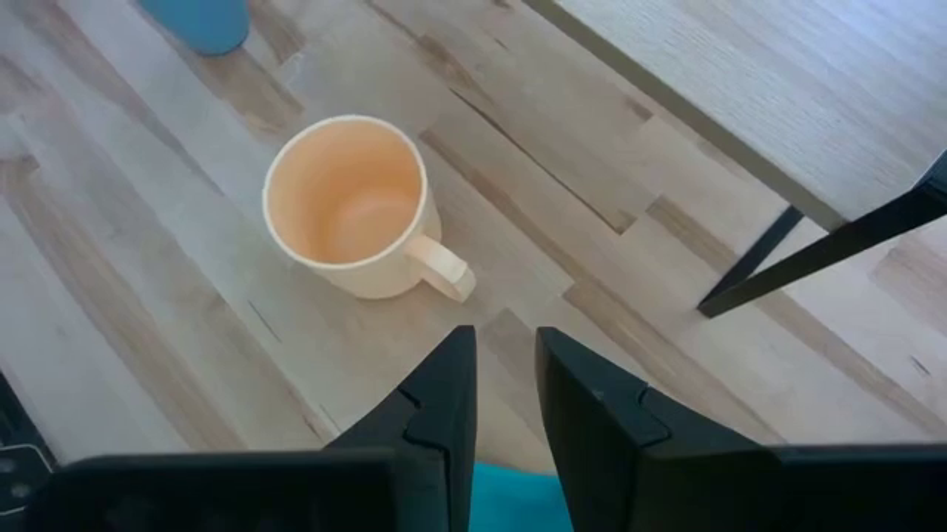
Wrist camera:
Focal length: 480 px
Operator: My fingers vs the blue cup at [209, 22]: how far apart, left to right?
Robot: left: 20.5 cm
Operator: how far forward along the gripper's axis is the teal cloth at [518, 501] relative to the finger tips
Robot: around 11.3 cm
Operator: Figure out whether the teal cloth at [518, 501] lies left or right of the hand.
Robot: right
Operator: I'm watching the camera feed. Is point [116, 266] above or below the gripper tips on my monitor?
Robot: above
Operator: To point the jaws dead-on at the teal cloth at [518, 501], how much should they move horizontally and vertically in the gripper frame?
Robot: right: 1.6 cm, down: 16.7 cm
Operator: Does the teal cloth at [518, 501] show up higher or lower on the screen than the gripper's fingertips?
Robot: lower
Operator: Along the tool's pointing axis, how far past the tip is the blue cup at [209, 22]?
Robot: around 29.8 cm
